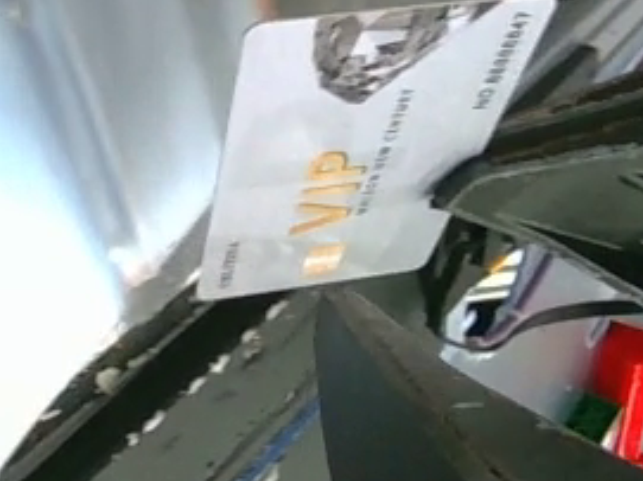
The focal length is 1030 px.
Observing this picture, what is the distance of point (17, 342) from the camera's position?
217 millimetres

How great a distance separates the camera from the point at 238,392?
340 mm

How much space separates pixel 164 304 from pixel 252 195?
10.3cm

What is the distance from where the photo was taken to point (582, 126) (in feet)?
0.702

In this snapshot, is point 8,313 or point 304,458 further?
point 304,458

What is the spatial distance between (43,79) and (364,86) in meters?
0.068

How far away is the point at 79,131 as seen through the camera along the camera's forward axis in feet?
0.707

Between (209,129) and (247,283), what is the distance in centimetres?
6.1

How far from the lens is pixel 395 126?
0.623 feet

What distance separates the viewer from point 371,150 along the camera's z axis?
19.2cm

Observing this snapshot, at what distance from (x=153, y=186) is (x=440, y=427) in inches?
6.31

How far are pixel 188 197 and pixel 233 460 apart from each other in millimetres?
126

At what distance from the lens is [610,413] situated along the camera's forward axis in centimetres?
87.1

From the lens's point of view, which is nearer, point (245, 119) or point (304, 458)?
point (245, 119)

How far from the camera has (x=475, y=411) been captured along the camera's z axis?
0.334 feet

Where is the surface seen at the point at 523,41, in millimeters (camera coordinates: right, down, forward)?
(34, -35, 184)

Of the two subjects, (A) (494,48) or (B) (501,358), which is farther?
(B) (501,358)

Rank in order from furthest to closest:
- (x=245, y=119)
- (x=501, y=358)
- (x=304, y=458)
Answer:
(x=501, y=358) → (x=304, y=458) → (x=245, y=119)

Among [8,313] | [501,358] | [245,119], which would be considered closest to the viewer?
[245,119]

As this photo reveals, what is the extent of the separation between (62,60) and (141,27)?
0.025 metres

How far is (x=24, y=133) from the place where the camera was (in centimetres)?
20.0

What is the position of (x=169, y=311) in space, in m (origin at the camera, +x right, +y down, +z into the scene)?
(-0.046, 0.021, 0.304)

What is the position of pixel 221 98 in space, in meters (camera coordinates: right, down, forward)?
(-0.026, -0.036, 0.260)
